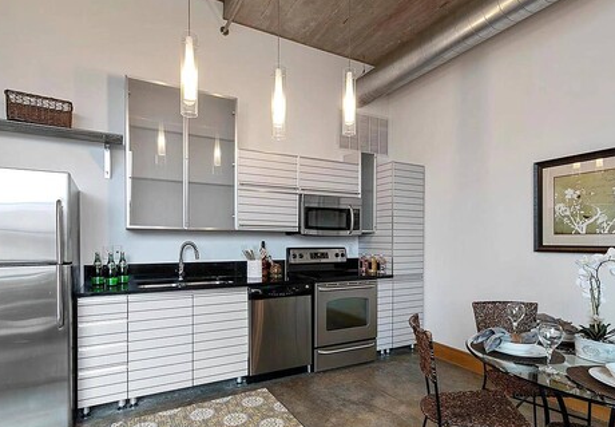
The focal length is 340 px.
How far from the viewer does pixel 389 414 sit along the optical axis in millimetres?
2577

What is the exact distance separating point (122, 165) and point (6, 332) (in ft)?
5.43

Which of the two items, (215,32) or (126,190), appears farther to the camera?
(215,32)

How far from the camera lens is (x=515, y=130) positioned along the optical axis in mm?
3217

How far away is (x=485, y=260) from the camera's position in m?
3.40

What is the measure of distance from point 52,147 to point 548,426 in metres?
4.10

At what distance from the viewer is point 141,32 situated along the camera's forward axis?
3423mm

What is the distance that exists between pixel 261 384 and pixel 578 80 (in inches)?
147

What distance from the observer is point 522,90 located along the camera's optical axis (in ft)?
10.4

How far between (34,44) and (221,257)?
2469 mm

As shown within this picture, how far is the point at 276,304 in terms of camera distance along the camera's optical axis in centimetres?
322

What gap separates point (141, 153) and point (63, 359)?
1.77 m

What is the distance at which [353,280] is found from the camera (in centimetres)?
361

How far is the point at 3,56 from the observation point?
2.89m

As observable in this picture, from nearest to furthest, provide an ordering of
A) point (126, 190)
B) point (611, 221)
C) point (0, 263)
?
point (0, 263) < point (611, 221) < point (126, 190)

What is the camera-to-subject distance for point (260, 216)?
11.8 ft

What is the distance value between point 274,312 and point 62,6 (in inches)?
131

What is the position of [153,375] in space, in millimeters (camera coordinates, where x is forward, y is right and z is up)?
(2712, -1252, -1322)

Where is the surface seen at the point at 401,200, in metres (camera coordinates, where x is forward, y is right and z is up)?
(4.02, 1.11, 0.14)

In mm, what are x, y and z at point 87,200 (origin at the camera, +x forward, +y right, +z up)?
(3107, -1989, 110)

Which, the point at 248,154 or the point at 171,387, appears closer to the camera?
the point at 171,387

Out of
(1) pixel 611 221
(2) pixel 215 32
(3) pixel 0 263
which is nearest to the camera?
(3) pixel 0 263
